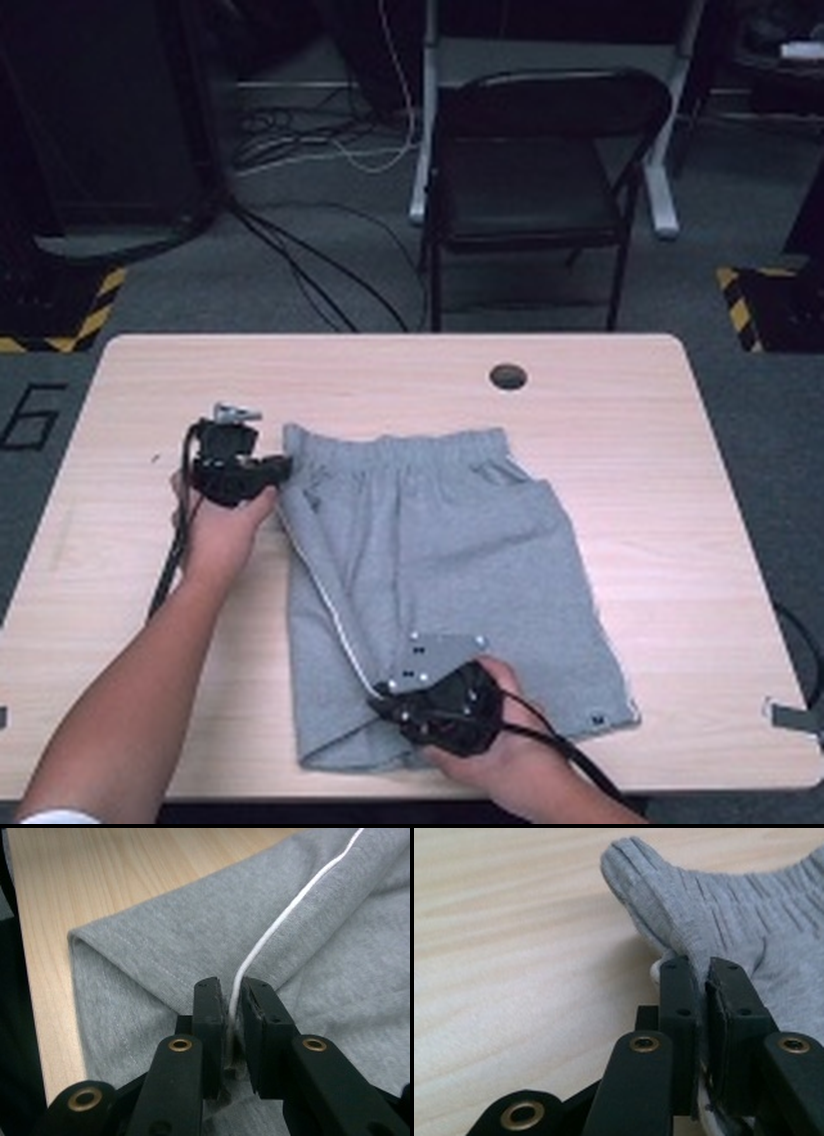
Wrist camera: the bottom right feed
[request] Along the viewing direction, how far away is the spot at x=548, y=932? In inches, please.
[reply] 6.5 inches.
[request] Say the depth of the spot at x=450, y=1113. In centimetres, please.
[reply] 13.1 centimetres.
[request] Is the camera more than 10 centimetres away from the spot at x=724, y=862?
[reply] Yes.
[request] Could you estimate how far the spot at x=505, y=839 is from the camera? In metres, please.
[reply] 0.190 metres.
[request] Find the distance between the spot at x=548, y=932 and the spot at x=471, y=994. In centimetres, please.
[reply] 4.0 centimetres.
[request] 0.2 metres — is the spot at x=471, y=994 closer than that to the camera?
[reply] Yes.
